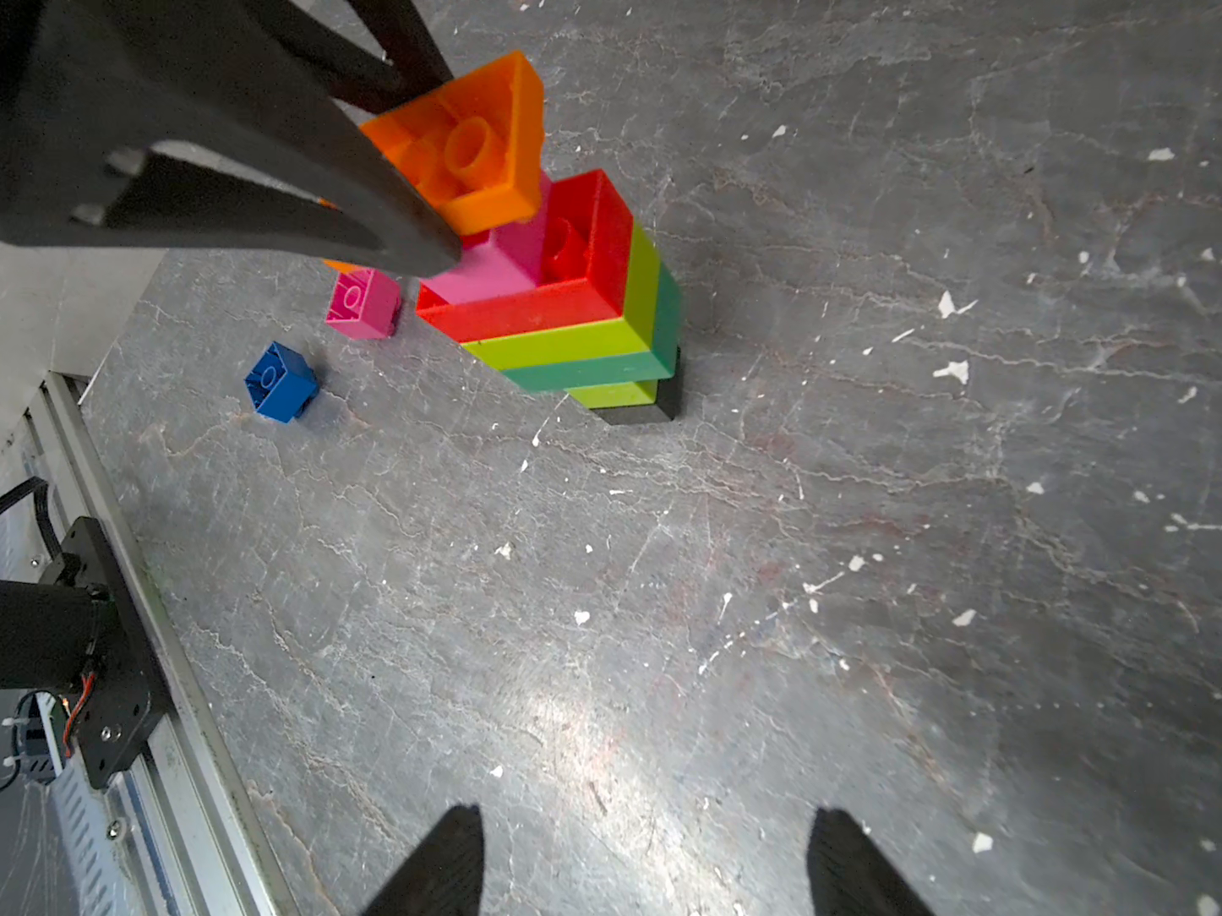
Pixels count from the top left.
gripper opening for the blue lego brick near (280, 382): 4cm
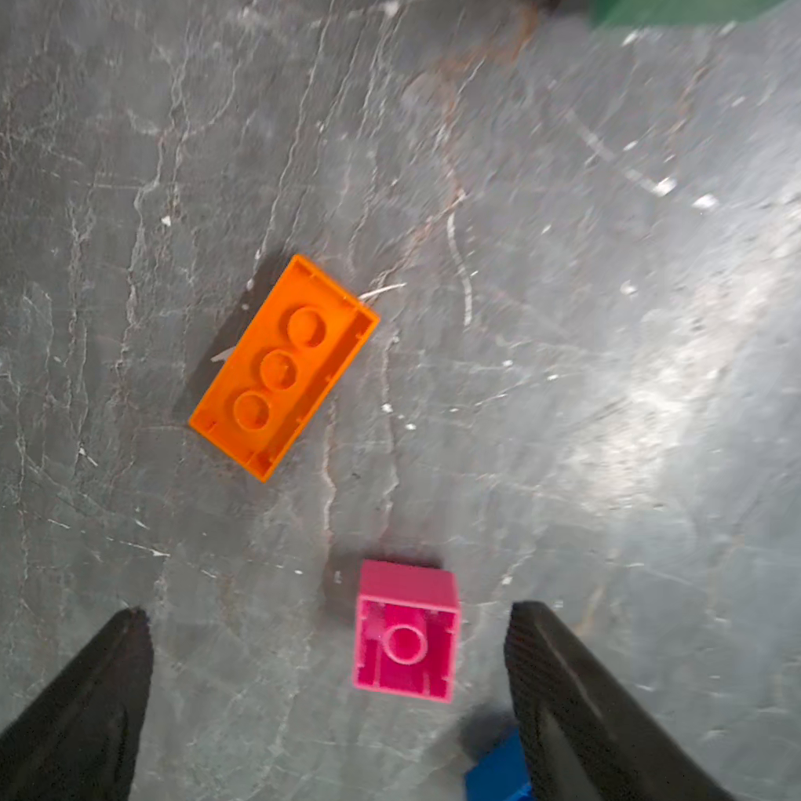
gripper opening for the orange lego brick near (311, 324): 3cm
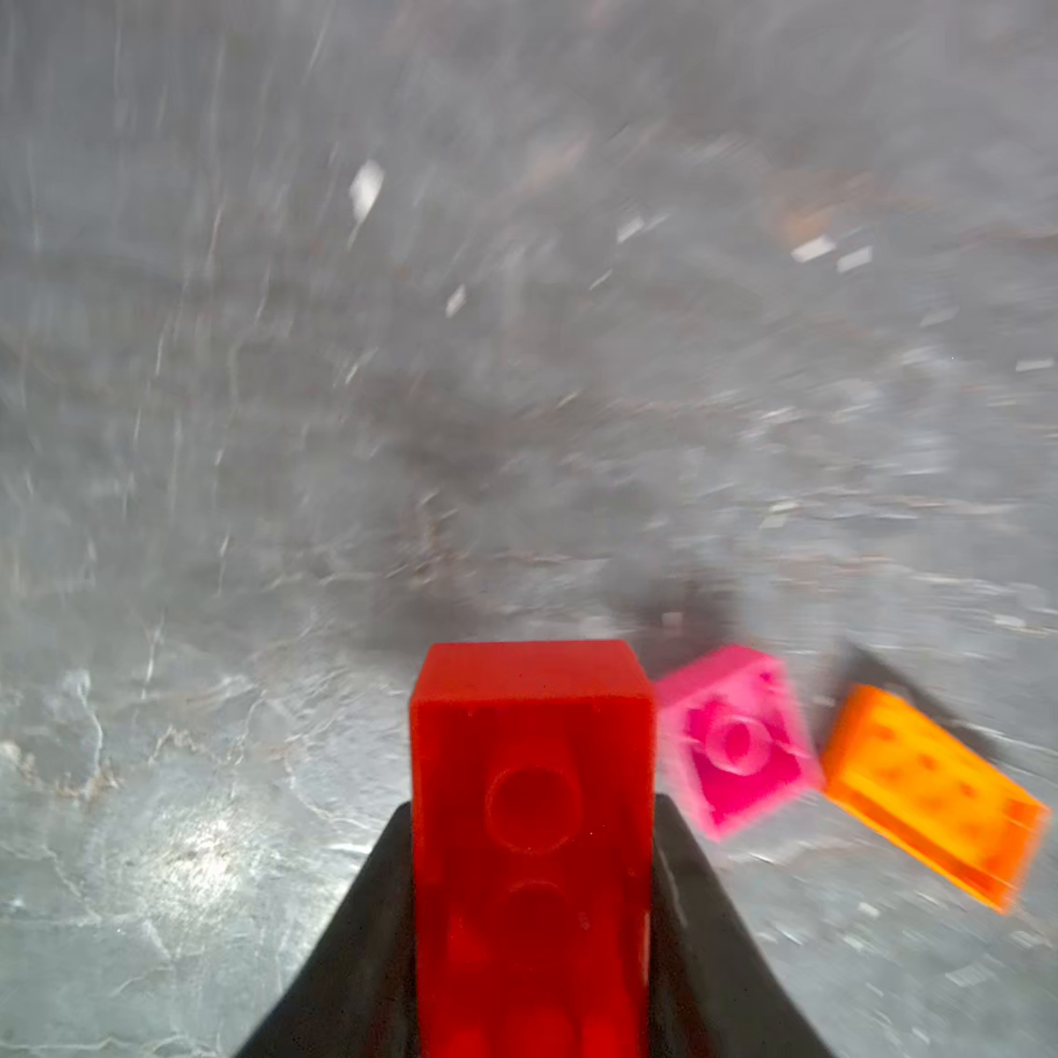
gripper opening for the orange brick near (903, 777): 3cm
